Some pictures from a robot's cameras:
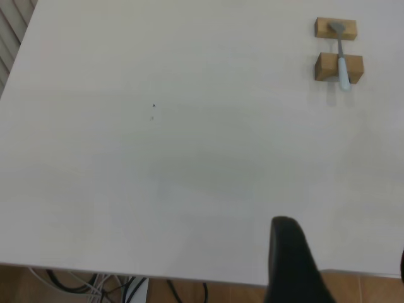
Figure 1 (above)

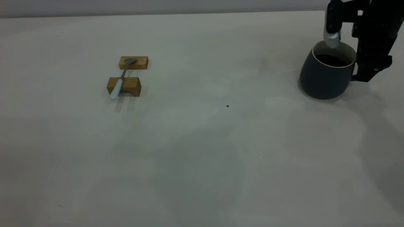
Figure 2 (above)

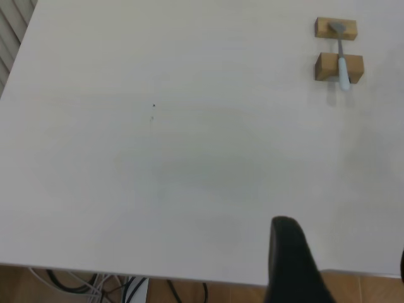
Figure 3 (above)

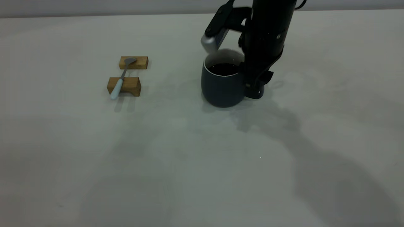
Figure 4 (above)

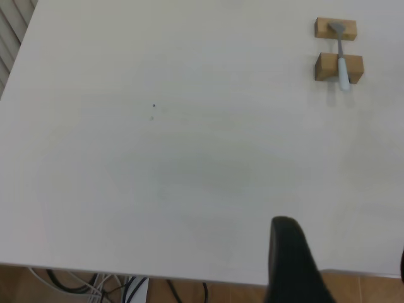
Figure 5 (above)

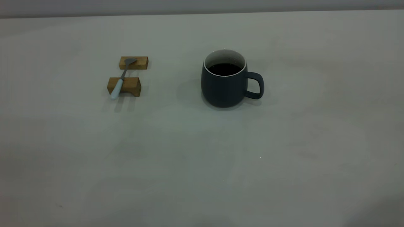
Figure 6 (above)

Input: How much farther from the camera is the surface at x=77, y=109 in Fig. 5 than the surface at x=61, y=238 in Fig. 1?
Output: 9.0 cm
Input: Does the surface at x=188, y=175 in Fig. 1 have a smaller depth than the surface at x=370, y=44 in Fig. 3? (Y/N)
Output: Y
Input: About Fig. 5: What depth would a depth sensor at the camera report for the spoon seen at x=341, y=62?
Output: 56.5 cm
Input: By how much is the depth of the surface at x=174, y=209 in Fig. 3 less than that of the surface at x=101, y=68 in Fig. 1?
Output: 10.4 cm
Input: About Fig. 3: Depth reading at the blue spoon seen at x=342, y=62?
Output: 56.3 cm
